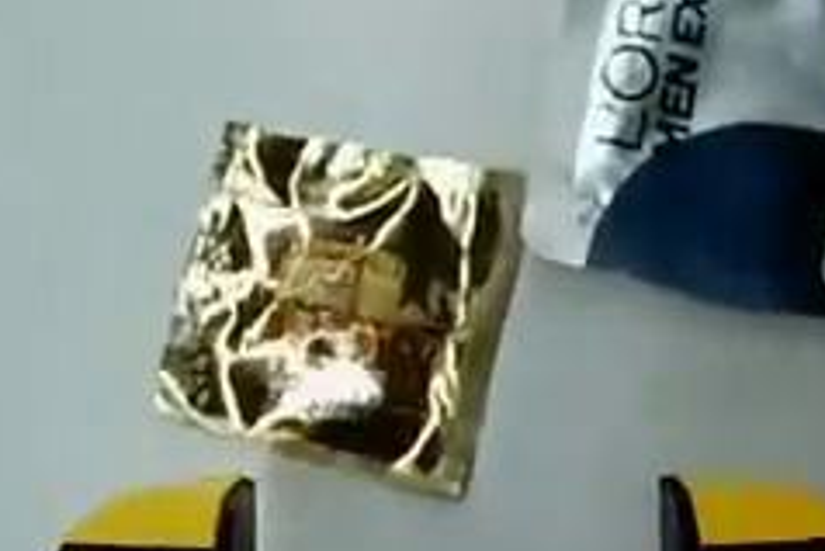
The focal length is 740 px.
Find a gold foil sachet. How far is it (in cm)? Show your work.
Location: (344, 289)
Edge pixels: (307, 454), (375, 149)
Size in pixels = sqrt((375 - 307)^2 + (454 - 149)^2) = 312 px
Actual size ≈ 6.2 cm
Distance from the camera = focal length * actual size / size in pixels = 740 * 6.2 / 312 = 14.7 cm
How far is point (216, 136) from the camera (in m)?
0.15
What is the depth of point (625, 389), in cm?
13.2
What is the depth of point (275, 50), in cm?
15.5
